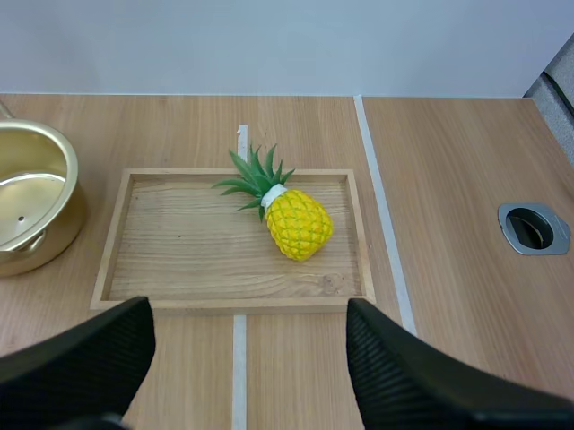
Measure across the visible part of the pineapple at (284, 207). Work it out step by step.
Actual span ≈ 13.0 cm
Edge pixels: (229, 152), (323, 245)
Span in pixels = √((323 − 229)² + (245 − 152)²) = 132 px
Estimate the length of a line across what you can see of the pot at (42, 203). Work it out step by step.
Actual span ≈ 13.9 cm
Edge pixels: (43, 124), (43, 263)
Span in pixels = 263 − 124 = 139 px
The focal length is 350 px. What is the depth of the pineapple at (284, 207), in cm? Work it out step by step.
Depth = focal length × actual span / span in pixels = 350 × 13.0 / 132 = 34.5 cm
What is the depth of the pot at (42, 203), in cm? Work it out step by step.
Depth = focal length × actual span / span in pixels = 350 × 13.9 / 139 = 35.0 cm
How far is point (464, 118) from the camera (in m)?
0.492
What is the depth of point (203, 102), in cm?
47.8
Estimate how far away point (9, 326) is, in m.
0.318
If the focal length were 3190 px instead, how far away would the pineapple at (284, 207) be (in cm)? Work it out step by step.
Depth = focal length × actual span / span in pixels = 3190 × 13.0 / 132 = 314.2 cm
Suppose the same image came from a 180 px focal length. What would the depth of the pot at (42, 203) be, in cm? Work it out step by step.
Depth = focal length × actual span / span in pixels = 180 × 13.9 / 139 = 18.0 cm
